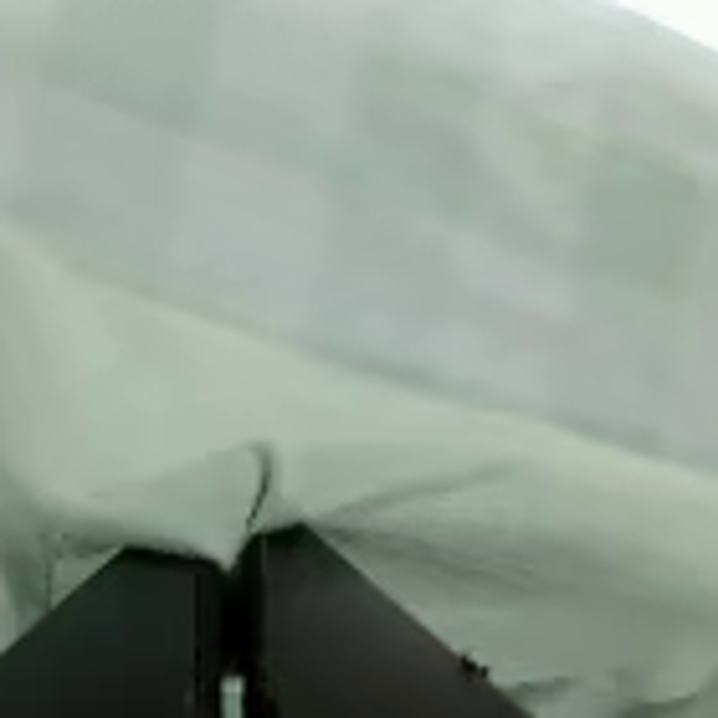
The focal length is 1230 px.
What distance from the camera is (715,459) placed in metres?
0.37

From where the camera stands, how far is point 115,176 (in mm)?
292

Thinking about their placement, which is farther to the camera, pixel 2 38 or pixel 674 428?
pixel 674 428

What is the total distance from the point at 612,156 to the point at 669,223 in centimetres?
2.7

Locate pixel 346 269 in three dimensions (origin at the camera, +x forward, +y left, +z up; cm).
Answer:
(31.9, 0.3, 2.3)

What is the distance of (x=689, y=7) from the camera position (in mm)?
368

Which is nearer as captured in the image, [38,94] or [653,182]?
[38,94]

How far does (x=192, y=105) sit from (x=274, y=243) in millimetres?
40

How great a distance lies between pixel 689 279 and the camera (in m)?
0.37

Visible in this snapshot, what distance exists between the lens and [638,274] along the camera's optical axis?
360mm

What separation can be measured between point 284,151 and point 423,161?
0.131ft

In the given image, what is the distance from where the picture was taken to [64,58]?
0.29m

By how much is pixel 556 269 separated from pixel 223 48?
0.11 metres

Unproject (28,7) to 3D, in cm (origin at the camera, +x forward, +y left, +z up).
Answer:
(28.4, 7.8, 8.3)

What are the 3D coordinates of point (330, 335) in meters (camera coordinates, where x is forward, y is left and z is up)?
(0.316, 0.007, 0.006)

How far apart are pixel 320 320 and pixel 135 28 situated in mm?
86

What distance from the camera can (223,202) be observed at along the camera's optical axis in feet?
1.00

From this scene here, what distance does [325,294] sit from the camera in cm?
31.5

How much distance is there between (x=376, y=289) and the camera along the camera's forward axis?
32.2cm

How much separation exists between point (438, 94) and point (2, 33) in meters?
0.12
